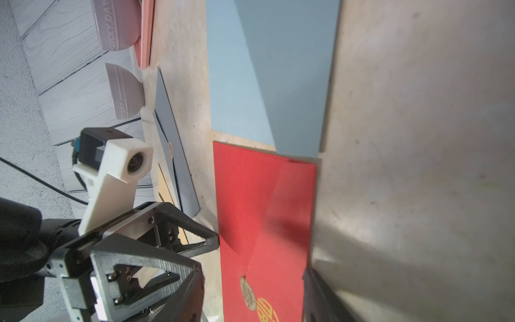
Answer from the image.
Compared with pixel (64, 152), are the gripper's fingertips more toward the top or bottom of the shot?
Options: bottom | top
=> bottom
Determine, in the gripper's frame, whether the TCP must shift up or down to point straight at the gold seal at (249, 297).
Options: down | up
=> down
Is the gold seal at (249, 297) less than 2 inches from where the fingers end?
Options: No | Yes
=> No
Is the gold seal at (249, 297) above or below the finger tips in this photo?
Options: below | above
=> below
